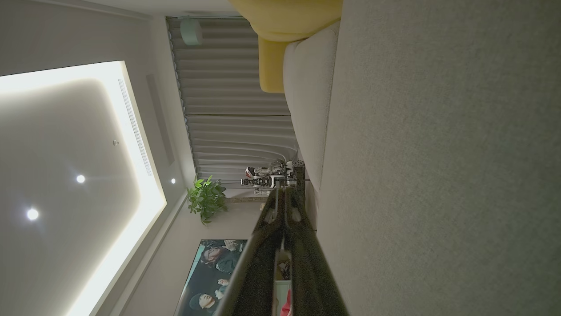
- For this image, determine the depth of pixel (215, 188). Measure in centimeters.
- 387.6 centimeters
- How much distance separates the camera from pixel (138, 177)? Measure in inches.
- 132.8 inches
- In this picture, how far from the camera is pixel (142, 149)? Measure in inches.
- 130.3 inches
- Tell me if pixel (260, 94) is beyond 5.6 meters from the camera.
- no
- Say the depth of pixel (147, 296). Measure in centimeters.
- 256.0 centimeters
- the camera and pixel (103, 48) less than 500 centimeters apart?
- yes
